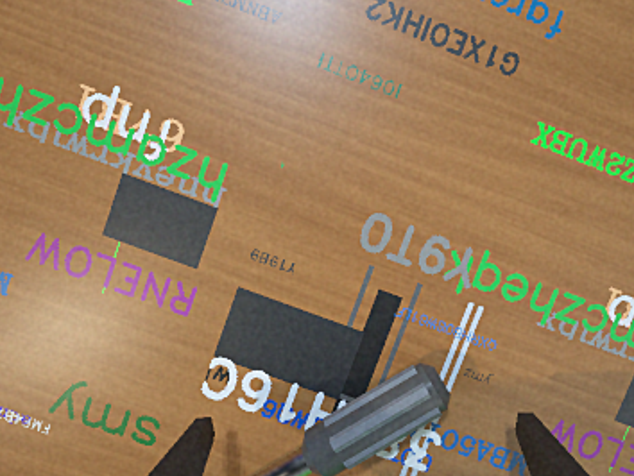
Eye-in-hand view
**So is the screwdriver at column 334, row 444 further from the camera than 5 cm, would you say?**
Yes.

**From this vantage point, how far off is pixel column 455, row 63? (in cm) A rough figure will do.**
13

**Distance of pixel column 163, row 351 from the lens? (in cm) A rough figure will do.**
13

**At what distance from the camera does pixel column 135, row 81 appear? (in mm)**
133

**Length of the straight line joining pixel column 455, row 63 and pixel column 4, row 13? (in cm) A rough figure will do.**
13

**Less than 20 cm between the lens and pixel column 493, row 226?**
Yes.

